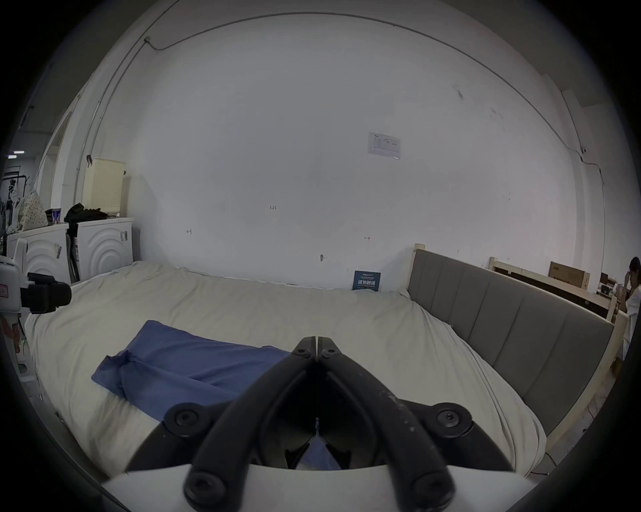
Prompt: Camera distance of the surface at <218, 104>?
Response: Looking through the camera, the surface at <218, 104> is about 988 mm away.

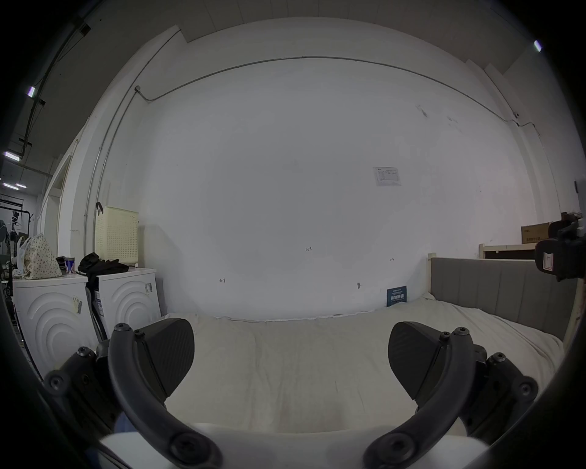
Prompt: Camera distance of the surface at <430, 192>?
Response: Looking through the camera, the surface at <430, 192> is about 1165 mm away.

